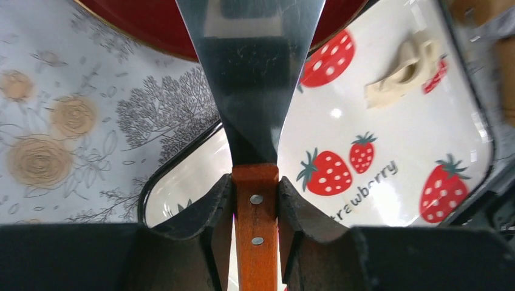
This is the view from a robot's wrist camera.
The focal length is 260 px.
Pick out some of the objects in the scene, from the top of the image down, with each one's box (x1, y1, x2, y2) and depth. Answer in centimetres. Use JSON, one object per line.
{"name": "red bowl", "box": [75, 0, 368, 61], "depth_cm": 19.7}
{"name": "white strawberry tray", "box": [145, 0, 493, 226], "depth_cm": 29.9}
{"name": "beige dough piece", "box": [365, 31, 440, 108], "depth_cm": 25.4}

